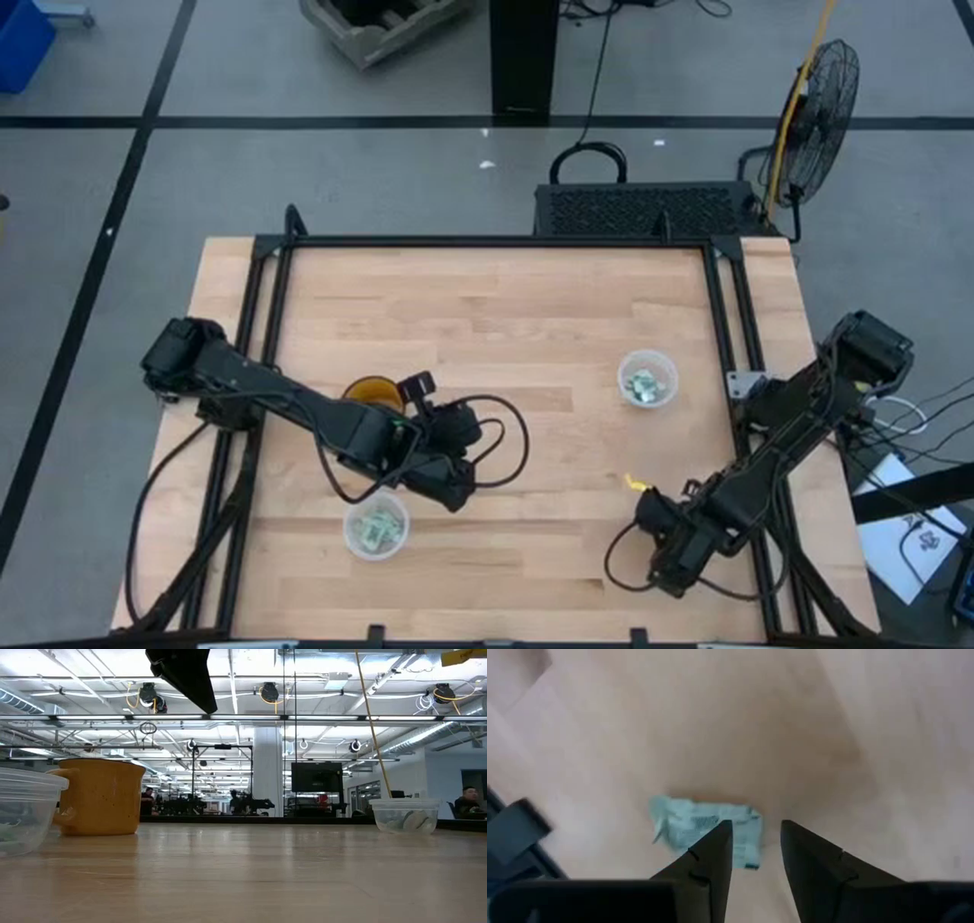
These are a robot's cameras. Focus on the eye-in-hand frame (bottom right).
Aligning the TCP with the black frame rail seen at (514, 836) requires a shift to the left.
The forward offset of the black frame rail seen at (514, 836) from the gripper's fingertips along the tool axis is 3.5 centimeters.
